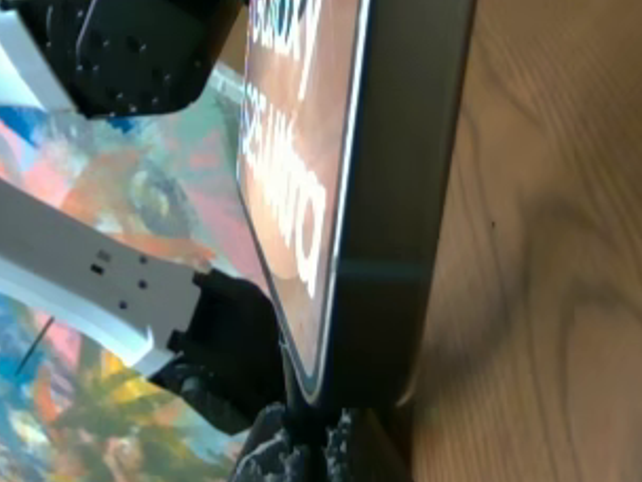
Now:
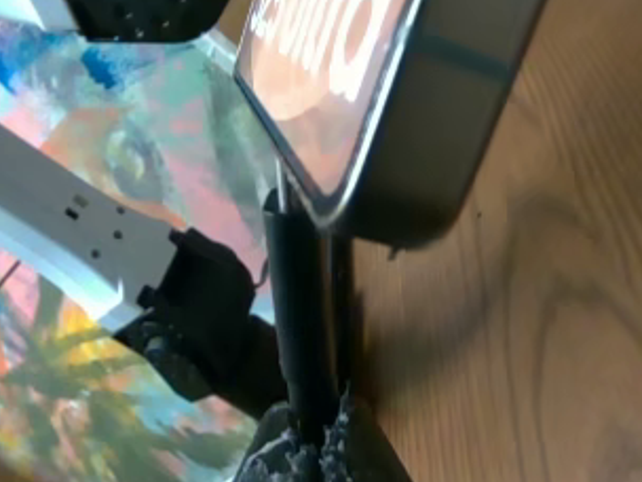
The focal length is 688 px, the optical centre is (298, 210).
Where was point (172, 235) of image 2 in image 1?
[195, 278]
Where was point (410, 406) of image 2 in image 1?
[444, 419]
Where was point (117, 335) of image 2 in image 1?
[152, 378]
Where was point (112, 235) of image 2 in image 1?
[138, 285]
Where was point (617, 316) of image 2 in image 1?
[634, 315]
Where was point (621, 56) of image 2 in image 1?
[617, 52]
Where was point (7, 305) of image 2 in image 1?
[51, 351]
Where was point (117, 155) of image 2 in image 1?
[141, 195]
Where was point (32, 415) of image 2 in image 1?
[86, 456]
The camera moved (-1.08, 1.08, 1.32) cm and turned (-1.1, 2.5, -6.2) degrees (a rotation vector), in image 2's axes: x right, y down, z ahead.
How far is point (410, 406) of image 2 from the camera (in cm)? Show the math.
Same point in image 1: (444, 419)
Lens distortion: small
Corrected for the turn = (444, 419) rotated by (1.1, -2.5, 6.2) degrees = (390, 416)
Disparity in x = 390 - 410 = -20 px
Pixels from centre = 390 - 298 = 92 px
Depth = (focal length * move right - pixels from centre * move ahead) / disparity = (688 * (-1.08) - 92 * 1.32) / (-20) = (-743.04 - 121.44) / (-20) = -864.48 / (-20) = 43.2 cm
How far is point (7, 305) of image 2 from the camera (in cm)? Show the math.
Same point in image 1: (51, 351)
Lens distortion: small
Corrected for the turn = (51, 351) rotated by (1.1, -2.5, 6.2) degrees = (4, 310)
Disparity in y = 310 - 305 = 5 px, too small to triangulate
Depth ~ 127.2 cm
